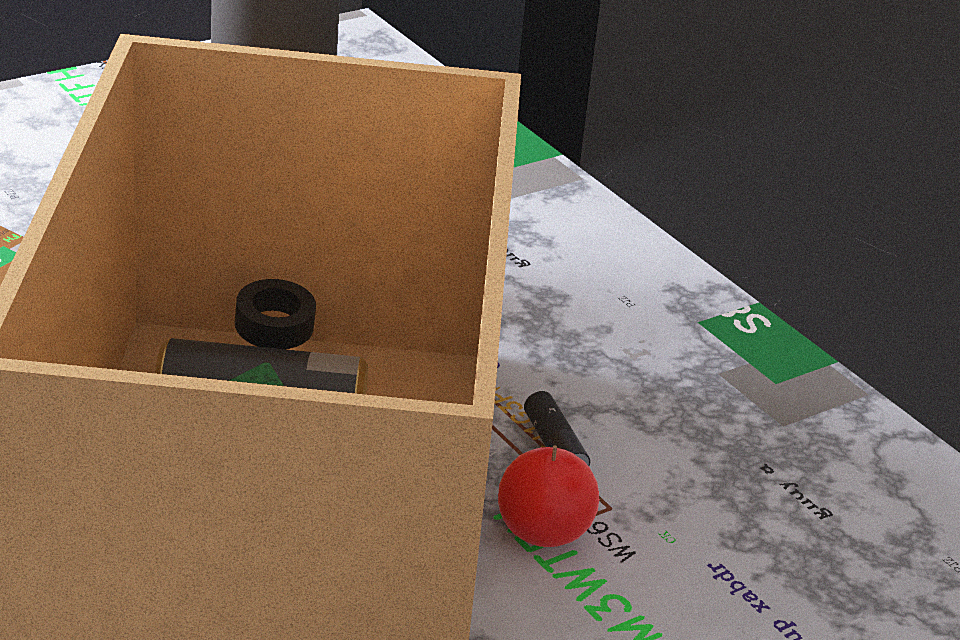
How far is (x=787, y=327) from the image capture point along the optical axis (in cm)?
147.8

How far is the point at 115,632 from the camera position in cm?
106.7

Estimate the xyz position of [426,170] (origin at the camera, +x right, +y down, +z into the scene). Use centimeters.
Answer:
(-3.5, -9.9, 132.6)

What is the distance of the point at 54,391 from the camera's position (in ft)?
3.222

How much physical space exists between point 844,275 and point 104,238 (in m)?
1.740

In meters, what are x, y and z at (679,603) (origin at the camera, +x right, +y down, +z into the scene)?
(0.120, 0.171, 1.210)

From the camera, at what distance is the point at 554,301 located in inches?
58.30

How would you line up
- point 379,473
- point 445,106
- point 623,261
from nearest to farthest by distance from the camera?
point 379,473, point 445,106, point 623,261

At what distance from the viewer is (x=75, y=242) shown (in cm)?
117.0

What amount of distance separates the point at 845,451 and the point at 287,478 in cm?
49.1

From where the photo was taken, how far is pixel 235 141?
1.322 meters

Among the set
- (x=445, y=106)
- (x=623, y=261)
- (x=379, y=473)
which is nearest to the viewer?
(x=379, y=473)

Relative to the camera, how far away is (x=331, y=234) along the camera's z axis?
135.7cm

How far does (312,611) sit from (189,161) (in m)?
0.396

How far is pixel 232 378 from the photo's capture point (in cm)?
128.2

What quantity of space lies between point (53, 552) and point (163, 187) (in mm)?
371

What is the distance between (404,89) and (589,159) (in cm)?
177.2

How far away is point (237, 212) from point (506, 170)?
245mm

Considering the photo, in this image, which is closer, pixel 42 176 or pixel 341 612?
pixel 341 612

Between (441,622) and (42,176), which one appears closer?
(441,622)

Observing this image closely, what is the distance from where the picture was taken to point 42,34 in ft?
10.655

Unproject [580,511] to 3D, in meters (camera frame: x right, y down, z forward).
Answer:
(0.061, 0.116, 1.215)

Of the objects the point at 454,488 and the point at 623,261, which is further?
the point at 623,261
